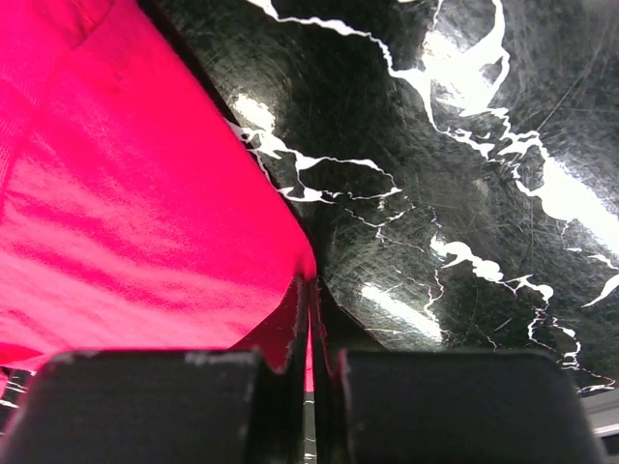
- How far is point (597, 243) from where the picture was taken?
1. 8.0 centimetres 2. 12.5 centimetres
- 2. 12.5 centimetres
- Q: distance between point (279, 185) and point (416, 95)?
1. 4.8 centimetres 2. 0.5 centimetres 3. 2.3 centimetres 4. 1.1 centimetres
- 1. 4.8 centimetres
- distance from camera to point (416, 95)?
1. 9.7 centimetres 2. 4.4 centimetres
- 1. 9.7 centimetres
